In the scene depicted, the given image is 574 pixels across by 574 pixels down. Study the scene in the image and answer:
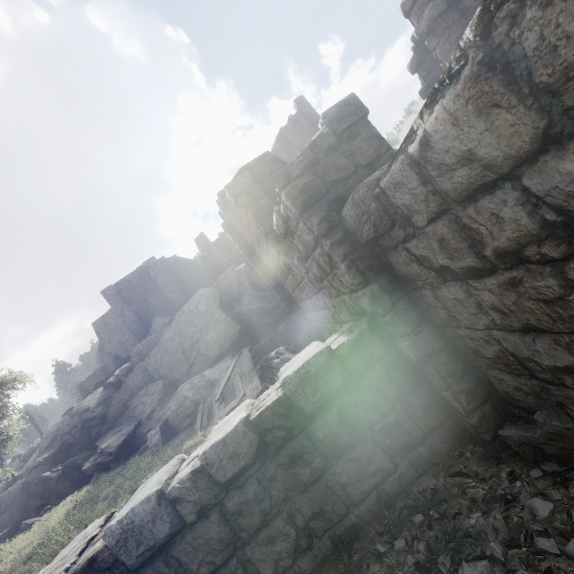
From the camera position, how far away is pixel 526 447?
2490mm

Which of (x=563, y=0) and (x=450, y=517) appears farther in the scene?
(x=450, y=517)

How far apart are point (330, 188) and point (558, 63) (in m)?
2.17

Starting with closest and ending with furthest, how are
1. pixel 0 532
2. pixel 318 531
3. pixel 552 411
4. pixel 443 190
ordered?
pixel 443 190, pixel 552 411, pixel 318 531, pixel 0 532

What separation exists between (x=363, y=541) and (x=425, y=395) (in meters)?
1.57

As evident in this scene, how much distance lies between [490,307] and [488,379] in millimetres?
1163

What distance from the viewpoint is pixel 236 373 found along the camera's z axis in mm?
13000

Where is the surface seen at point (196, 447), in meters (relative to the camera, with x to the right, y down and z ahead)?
(-3.17, 5.62, 10.08)

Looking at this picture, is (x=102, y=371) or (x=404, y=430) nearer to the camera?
(x=404, y=430)

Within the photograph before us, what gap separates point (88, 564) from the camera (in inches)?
110

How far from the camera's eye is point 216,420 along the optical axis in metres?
11.4

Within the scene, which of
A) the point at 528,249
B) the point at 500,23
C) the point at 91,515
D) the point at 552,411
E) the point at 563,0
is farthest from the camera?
the point at 91,515

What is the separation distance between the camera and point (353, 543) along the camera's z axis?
2838 mm

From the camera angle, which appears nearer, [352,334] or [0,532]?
[352,334]

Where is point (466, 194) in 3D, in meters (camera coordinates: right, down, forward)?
(0.98, -0.50, 1.56)

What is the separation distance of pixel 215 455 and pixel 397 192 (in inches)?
117

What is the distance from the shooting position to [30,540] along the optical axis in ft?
42.3

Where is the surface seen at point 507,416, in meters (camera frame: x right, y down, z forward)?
(2.21, 1.30, 2.88)

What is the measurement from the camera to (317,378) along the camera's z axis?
309 cm

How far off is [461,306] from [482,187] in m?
1.15

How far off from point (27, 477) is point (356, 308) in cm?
3120

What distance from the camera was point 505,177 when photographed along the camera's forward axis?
4.33 ft

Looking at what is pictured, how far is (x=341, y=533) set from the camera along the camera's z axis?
2.97 m
